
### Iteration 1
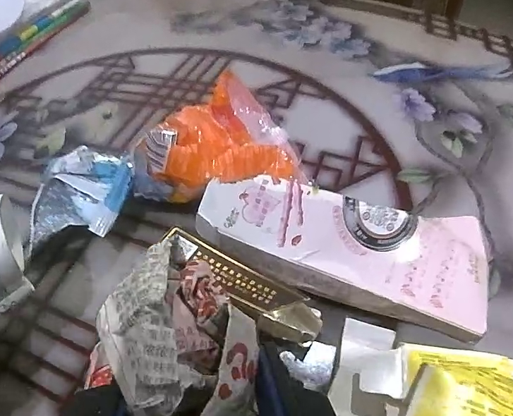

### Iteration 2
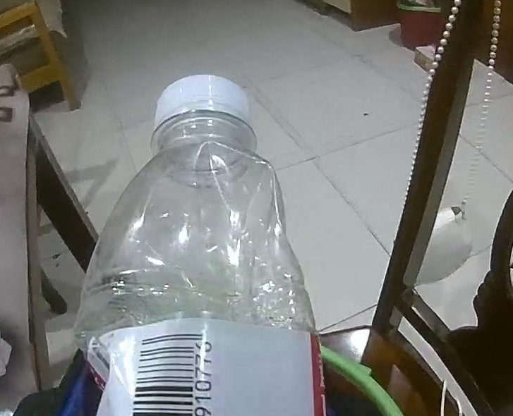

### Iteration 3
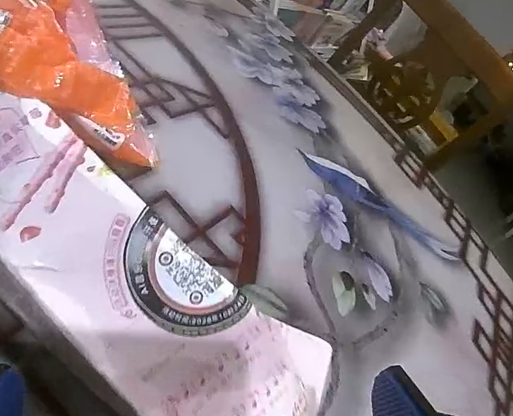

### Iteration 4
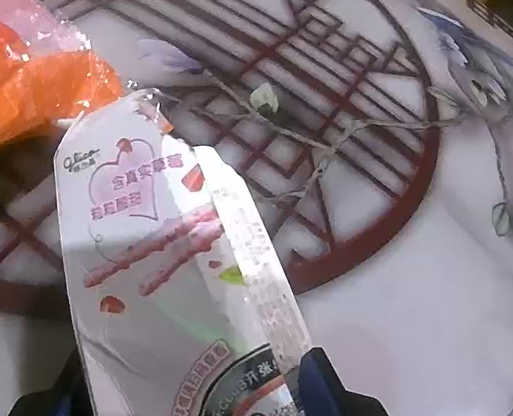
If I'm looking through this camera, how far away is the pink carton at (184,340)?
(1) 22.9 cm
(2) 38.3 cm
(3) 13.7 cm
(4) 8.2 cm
4
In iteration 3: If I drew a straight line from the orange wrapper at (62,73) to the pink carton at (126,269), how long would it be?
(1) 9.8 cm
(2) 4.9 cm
1
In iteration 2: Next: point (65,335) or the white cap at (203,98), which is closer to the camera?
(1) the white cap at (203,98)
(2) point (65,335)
1
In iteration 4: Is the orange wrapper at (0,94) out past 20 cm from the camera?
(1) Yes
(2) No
2
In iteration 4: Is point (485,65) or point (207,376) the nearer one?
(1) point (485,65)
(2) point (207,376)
2
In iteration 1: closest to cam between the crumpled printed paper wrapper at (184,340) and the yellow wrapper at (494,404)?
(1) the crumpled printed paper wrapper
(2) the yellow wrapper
1
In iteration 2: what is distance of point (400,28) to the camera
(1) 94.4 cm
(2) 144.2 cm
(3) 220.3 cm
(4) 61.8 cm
3
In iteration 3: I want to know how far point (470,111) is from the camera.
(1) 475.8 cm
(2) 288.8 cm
1
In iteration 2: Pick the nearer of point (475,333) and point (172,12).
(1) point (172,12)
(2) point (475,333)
2
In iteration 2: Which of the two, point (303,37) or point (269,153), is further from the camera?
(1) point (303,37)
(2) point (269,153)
1
